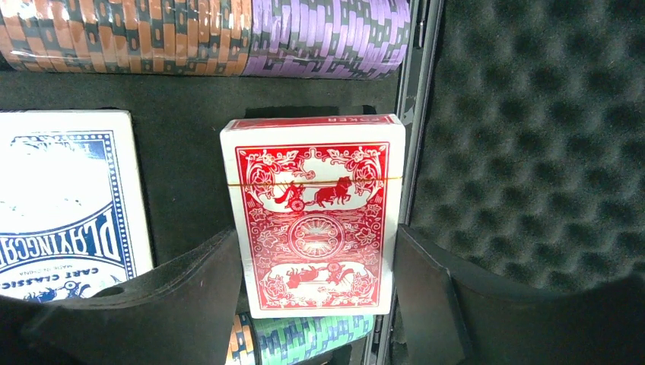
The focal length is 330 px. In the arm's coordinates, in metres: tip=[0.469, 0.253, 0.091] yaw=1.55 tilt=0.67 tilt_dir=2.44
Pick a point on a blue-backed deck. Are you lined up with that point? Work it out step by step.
Blue-backed deck: pixel (65, 198)
Spot straight below the gripper: (305, 224)
Gap right in the image ≈ -0.086 m
Gap up in the image ≈ 0.026 m
Image right, in the arm's axes = (cos(yaw), sin(yaw)) = (cos(1.55), sin(1.55)) = (0.021, 1.000)
Image up, in the arm's axes = (-sin(yaw), cos(yaw)) = (-1.000, 0.021)
Move = gap right × image right + gap up × image up = -0.086 × (0.021, 1.000) + 0.026 × (-1.000, 0.021) = (-0.028, -0.085) m
Target = tip + move = (0.469, 0.253) + (-0.028, -0.085) = (0.441, 0.168) m
Length of the move = √((-0.028)² + (-0.085)²) = 0.089 m
Lined up (within 0.02 m)? 0.089 ≥ 0.02, so no
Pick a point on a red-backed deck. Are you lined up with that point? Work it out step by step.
Red-backed deck: pixel (312, 190)
Spot straight below the gripper: (305, 224)
Gap right in the image ≈ -0.005 m, after correcting for the viewing angle (in raw pixels, the point is right of the landing spot)
Gap up in the image ≈ 0.024 m
Image right, in the arm's axes = (cos(yaw), sin(yaw)) = (cos(1.55), sin(1.55)) = (0.021, 1.000)
Image up, in the arm's axes = (-sin(yaw), cos(yaw)) = (-1.000, 0.021)
Move = gap right × image right + gap up × image up = -0.005 × (0.021, 1.000) + 0.024 × (-1.000, 0.021) = (-0.024, -0.004) m
Target = tip + move = (0.469, 0.253) + (-0.024, -0.004) = (0.445, 0.249) m
Length of the move = √((-0.024)² + (-0.004)²) = 0.024 m
Lined up (within 0.02 m)? 0.024 ≥ 0.02, so no
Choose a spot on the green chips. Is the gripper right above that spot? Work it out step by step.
Green chips: pixel (304, 334)
Spot straight below the gripper: (305, 224)
Gap right in the image ≈ -0.003 m
Gap up in the image ≈ -0.065 m
Image right, in the arm's axes = (cos(yaw), sin(yaw)) = (cos(1.55), sin(1.55)) = (0.021, 1.000)
Image up, in the arm's axes = (-sin(yaw), cos(yaw)) = (-1.000, 0.021)
Move = gap right × image right + gap up × image up = -0.003 × (0.021, 1.000) + (-0.065) × (-1.000, 0.021) = (0.065, -0.004) m
Target = tip + move = (0.469, 0.253) + (0.065, -0.004) = (0.534, 0.249) m
Length of the move = √(0.065² + (-0.004)²) = 0.065 m
Lined up (within 0.02 m)? 0.065 ≥ 0.02, so no
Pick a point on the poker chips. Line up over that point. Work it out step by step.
Poker chips: pixel (205, 34)
Spot straight below the gripper: (305, 224)
Gap right in the image ≈ -0.035 m
Gap up in the image ≈ 0.077 m
Image right, in the arm's axes = (cos(yaw), sin(yaw)) = (cos(1.55), sin(1.55)) = (0.021, 1.000)
Image up, in the arm's axes = (-sin(yaw), cos(yaw)) = (-1.000, 0.021)
Move = gap right × image right + gap up × image up = -0.035 × (0.021, 1.000) + 0.077 × (-1.000, 0.021) = (-0.078, -0.033) m
Target = tip + move = (0.469, 0.253) + (-0.078, -0.033) = (0.391, 0.220) m
Length of the move = √((-0.078)² + (-0.033)²) = 0.085 m
Lined up before moving (within 0.02 m)? 0.085 ≥ 0.02, so no
